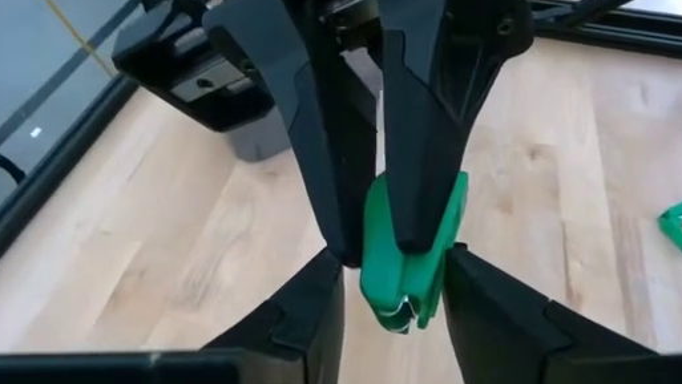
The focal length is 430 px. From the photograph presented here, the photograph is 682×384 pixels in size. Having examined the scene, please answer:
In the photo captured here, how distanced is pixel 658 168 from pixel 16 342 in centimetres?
60.6

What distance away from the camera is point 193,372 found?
0.036 meters

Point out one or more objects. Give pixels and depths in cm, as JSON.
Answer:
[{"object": "small green stapler", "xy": [414, 267], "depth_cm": 8.8}]

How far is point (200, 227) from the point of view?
39.6 cm

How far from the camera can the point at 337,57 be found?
120 mm

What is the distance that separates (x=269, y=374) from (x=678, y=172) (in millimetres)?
530

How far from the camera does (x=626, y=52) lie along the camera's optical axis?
1.807 ft

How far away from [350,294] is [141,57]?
259mm

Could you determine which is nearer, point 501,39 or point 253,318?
point 253,318

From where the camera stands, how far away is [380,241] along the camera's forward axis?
92mm

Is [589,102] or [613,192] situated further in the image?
[589,102]

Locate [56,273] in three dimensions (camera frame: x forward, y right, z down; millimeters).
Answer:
(370, -242, 69)

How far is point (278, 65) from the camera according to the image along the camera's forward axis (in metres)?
0.109

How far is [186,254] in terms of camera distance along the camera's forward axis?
38.1cm

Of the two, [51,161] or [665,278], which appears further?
[51,161]

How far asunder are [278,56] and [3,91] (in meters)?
2.142

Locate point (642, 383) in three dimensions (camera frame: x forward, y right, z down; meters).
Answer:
(0.042, 0.030, 0.019)

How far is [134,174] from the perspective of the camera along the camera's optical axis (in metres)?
0.432
